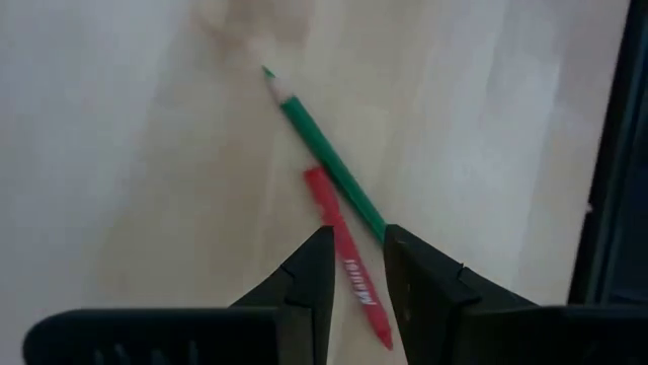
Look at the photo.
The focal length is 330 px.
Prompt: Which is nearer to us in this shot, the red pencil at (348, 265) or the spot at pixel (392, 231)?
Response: spot at pixel (392, 231)

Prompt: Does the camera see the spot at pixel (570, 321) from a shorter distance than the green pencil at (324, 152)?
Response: Yes

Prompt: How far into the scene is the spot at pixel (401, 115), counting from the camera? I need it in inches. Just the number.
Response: 6.0

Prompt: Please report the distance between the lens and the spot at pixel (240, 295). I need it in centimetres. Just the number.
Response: 13.0

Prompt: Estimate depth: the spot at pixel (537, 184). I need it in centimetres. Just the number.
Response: 18.3

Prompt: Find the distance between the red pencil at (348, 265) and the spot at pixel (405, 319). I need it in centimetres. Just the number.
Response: 6.8

